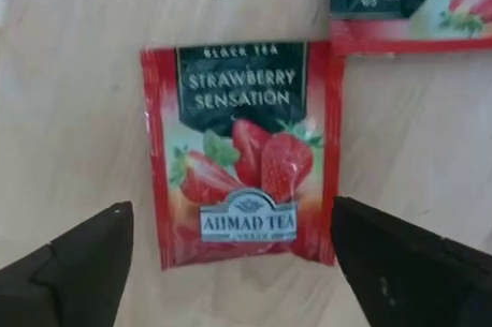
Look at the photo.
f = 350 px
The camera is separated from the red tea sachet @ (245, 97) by 11 cm.
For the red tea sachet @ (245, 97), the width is 6 cm.
